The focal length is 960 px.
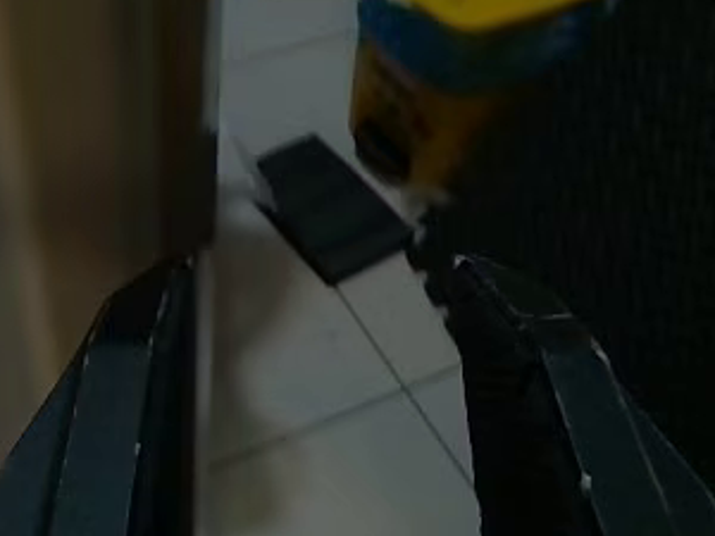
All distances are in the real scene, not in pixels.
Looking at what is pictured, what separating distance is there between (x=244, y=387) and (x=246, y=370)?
2.0cm

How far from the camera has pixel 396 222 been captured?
1.065m

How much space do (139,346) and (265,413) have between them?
877 millimetres

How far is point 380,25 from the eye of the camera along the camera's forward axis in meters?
0.968

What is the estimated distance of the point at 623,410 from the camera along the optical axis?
0.084 metres

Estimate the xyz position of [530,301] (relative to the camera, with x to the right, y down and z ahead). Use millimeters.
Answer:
(17, 3, 99)

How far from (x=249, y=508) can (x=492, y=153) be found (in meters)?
0.428

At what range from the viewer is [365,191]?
3.551 feet

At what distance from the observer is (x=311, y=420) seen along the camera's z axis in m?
0.954

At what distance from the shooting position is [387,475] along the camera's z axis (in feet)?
3.077

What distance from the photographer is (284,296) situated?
3.373 feet

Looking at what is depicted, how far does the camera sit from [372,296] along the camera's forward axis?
104.5 cm

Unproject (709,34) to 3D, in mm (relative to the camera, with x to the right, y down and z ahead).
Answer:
(305, -205, 844)

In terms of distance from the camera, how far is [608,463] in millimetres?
79

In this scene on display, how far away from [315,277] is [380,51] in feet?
0.830

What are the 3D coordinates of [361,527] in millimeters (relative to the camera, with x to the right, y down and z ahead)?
(1, 238, 907)

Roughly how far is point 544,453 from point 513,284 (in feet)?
0.083
